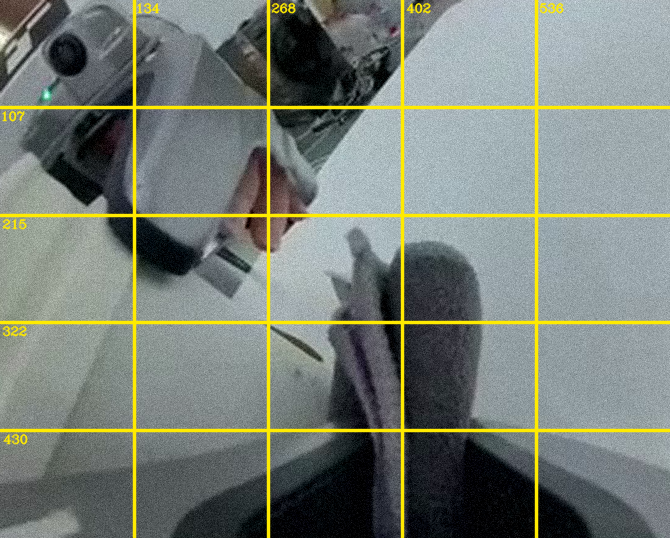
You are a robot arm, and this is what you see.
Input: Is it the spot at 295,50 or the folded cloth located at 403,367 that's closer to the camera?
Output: The folded cloth located at 403,367.
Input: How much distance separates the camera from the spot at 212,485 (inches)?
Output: 3 in.
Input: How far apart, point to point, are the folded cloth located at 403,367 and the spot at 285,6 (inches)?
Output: 119 in.
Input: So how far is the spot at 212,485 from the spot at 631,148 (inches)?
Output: 11 in.
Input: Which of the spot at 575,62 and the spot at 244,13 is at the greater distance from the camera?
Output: The spot at 244,13.
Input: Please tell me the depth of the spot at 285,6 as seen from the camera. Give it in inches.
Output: 94 in.
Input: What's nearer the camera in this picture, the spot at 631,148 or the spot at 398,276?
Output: The spot at 398,276.
